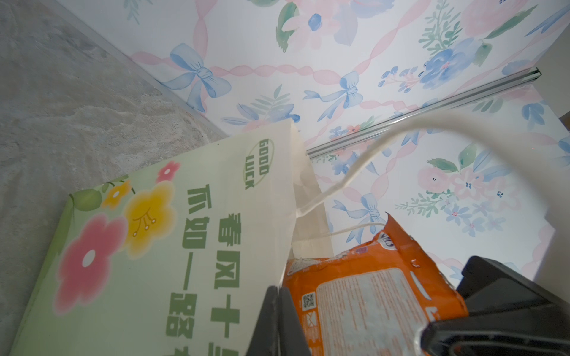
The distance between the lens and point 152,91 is 38.8 centimeters.
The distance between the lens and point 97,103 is 28.9 centimeters.
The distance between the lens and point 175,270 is 12.2 centimeters.
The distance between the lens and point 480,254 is 59.0 centimeters.
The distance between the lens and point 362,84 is 57.5 centimeters.
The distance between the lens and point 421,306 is 12.0 centimeters.
